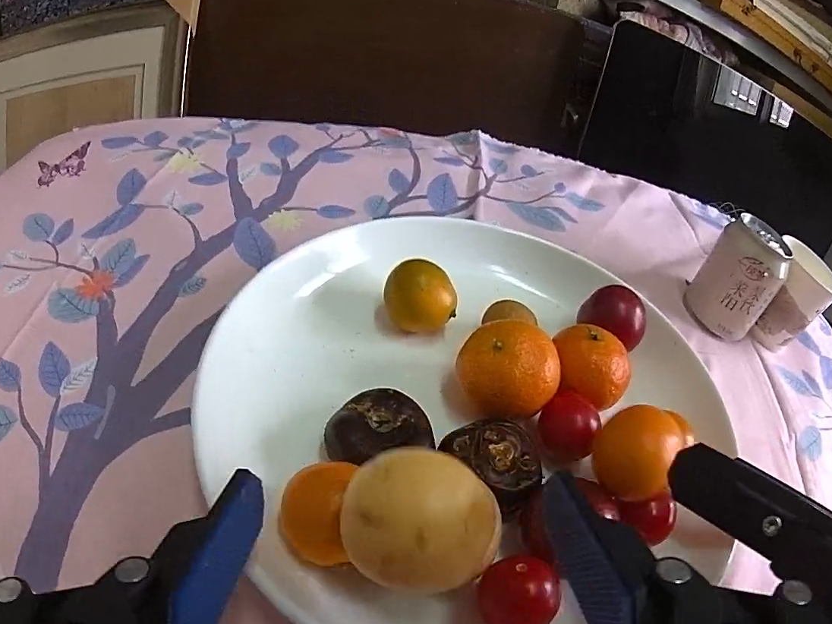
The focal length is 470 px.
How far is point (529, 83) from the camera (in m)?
0.85
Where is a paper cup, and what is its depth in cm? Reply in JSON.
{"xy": [781, 323], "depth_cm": 29.3}
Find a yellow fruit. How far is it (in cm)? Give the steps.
Location: (418, 292)
Endpoints: (383, 295), (456, 295)
Span in the image = 456 − 383 = 73 px
Actual span ≈ 3.6 cm
Depth = focal length × actual span ÷ span in the image = 470 × 3.6 ÷ 73 = 23.2 cm
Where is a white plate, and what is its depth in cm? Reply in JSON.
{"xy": [304, 336], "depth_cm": 22.4}
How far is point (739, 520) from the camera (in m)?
0.10
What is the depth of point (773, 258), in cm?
25.3
